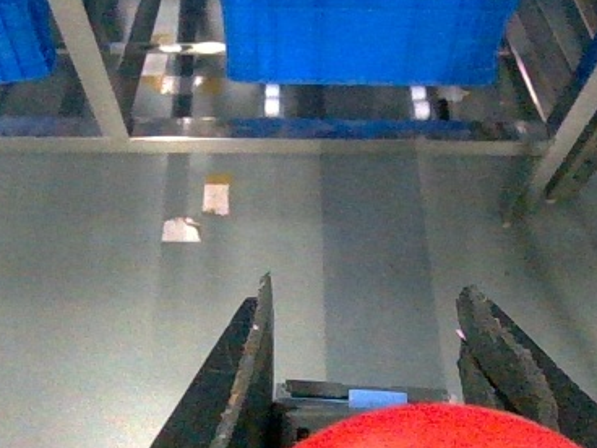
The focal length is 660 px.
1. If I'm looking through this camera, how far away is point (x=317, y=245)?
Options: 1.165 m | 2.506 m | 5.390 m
1.165 m
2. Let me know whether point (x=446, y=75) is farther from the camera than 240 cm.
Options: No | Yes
No
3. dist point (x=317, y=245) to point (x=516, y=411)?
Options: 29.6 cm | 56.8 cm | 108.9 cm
108.9 cm
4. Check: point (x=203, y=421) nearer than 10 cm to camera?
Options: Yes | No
Yes
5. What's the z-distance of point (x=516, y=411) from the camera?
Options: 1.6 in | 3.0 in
3.0 in
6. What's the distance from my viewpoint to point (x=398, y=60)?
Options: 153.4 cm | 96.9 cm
96.9 cm
